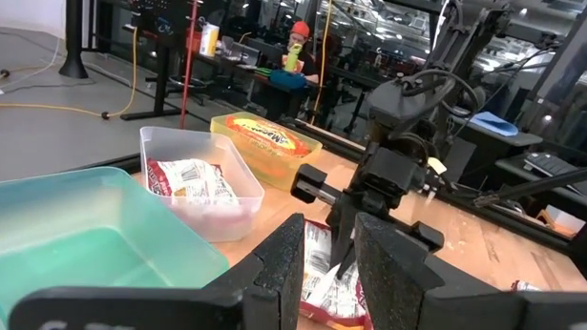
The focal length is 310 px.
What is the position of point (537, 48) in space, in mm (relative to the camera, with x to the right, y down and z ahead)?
(878, -420, 1088)

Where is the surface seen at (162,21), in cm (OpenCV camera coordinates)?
(-91.1, -100.2, 217.7)

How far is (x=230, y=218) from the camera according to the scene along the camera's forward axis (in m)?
0.359

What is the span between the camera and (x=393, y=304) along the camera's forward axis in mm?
70

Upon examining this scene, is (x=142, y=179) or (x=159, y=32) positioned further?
(x=159, y=32)

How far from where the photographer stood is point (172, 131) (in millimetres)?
444

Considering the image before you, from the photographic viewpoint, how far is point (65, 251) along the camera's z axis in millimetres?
288

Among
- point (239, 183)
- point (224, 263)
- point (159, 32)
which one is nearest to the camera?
point (224, 263)

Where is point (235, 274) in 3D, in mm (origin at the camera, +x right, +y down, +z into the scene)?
(-12, 23, 64)

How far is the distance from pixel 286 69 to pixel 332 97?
1218 millimetres

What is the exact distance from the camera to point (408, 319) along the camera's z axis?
63 mm

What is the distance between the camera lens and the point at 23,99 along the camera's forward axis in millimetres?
2384

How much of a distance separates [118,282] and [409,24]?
362.3 cm

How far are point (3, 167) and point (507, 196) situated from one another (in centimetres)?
221.9

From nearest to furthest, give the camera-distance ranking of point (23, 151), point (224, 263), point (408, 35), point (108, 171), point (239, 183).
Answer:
point (224, 263)
point (108, 171)
point (239, 183)
point (23, 151)
point (408, 35)

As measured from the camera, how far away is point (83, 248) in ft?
0.974

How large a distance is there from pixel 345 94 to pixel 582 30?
2.627 metres

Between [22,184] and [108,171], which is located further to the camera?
[108,171]

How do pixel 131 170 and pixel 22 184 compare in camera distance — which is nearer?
pixel 22 184

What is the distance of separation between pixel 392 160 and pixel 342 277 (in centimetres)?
13.5

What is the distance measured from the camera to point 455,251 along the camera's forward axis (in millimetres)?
512

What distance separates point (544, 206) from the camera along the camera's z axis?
95.3 cm

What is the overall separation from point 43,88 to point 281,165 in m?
3.097
